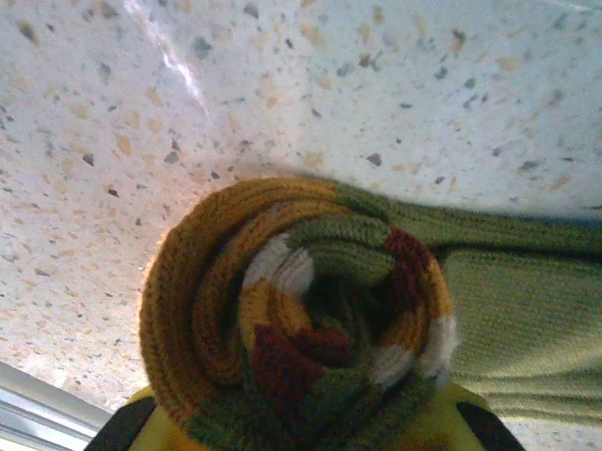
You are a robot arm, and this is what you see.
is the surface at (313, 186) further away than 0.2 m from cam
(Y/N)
N.

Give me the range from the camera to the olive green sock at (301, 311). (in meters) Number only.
0.070

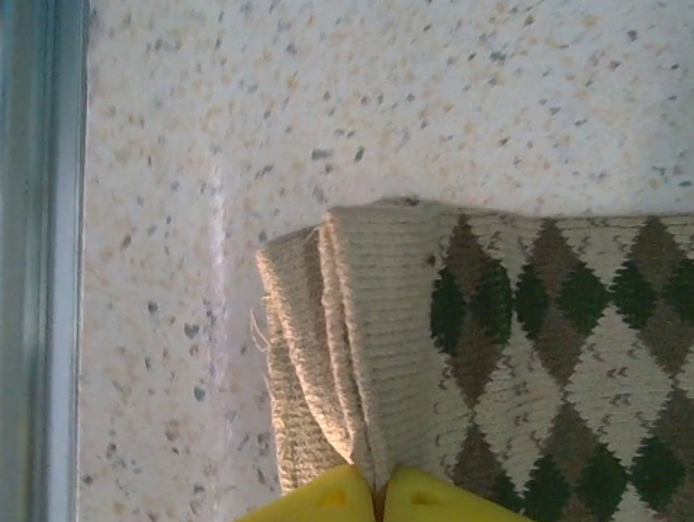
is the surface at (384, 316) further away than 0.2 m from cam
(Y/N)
N.

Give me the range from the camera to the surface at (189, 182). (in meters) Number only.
0.160

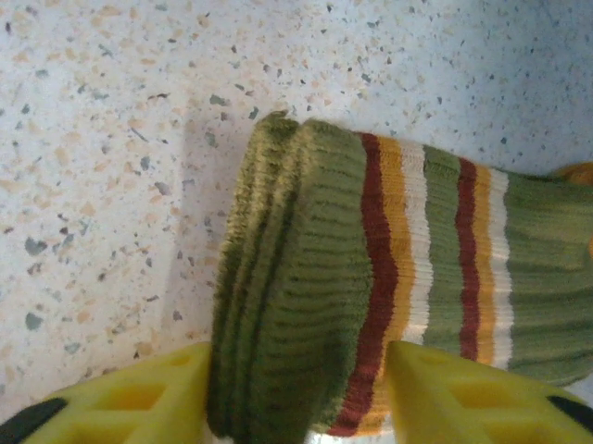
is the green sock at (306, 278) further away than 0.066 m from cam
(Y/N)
Y.

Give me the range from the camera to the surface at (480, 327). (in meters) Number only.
0.131

